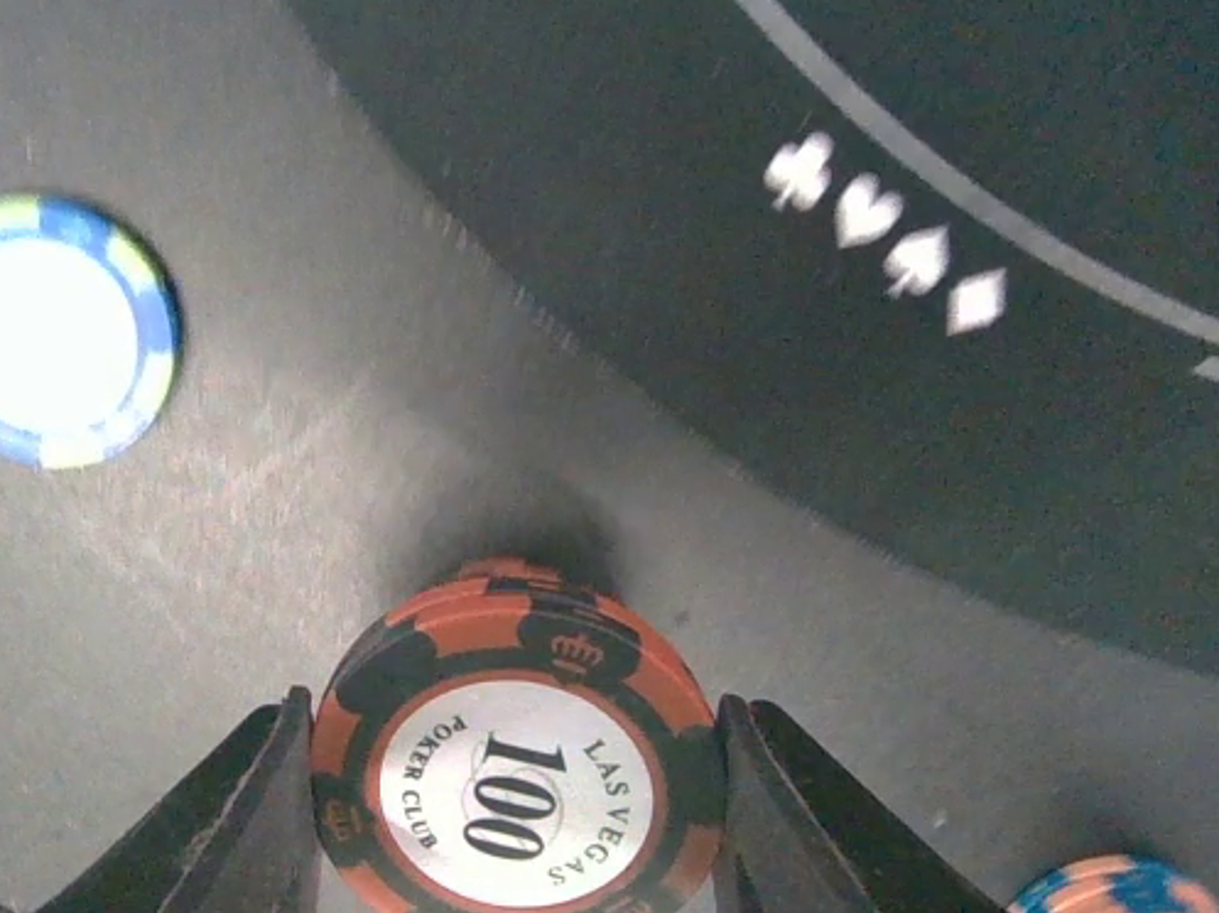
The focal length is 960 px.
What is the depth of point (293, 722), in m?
0.086
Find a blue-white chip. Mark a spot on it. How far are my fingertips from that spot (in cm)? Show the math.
Where the fingertips would meet: at (515, 752), depth ≈ 9.6 cm
Blue-white chip: at (45, 327), depth ≈ 14.3 cm
Forward = object depth − fingertip depth = 14.3 − 9.6 = 4.7 cm
Right of the fingertips ≈ -6.9 cm
Down from the fingertips ≈ -4.7 cm
Straight-line distance = √(forward² + right² + down²) = √(4.7² + (-6.9)² + (-4.7)²) = 9.6 cm
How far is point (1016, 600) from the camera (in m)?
0.151
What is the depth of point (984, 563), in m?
0.149
